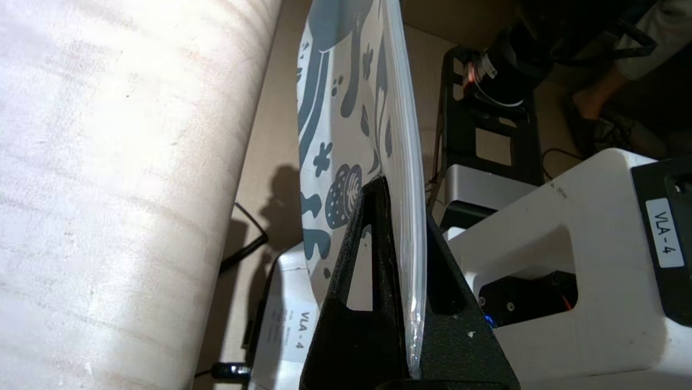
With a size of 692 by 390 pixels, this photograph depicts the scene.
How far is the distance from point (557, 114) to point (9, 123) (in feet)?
5.65

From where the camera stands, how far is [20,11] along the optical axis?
209 millimetres

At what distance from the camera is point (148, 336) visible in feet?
0.58

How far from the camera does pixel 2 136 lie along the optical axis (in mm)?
180

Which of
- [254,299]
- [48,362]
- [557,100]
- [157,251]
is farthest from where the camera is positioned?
[557,100]

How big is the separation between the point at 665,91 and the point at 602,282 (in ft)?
5.73

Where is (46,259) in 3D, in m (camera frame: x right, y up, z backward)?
(-0.126, -0.027, -0.167)

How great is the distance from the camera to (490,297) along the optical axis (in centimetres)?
43.3

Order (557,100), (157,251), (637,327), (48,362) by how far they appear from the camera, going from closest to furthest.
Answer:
(48,362) → (157,251) → (637,327) → (557,100)

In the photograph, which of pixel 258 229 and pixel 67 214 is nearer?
pixel 67 214

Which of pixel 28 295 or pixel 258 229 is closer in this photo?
pixel 28 295

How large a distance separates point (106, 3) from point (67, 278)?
0.15 m

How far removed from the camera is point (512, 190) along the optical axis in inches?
19.78

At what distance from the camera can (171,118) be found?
0.21 meters

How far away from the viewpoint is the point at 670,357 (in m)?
0.22

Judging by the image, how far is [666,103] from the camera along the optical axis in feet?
5.10

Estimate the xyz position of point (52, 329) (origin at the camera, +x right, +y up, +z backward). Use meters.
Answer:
(-0.119, -0.054, -0.159)

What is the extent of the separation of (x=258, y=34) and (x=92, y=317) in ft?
0.62

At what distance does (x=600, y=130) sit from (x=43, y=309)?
174.6cm

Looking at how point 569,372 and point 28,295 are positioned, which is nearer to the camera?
point 28,295

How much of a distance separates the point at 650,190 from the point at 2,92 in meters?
0.35

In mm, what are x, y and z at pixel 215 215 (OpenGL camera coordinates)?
(-69, -11, -211)

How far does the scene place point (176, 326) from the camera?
0.18 metres
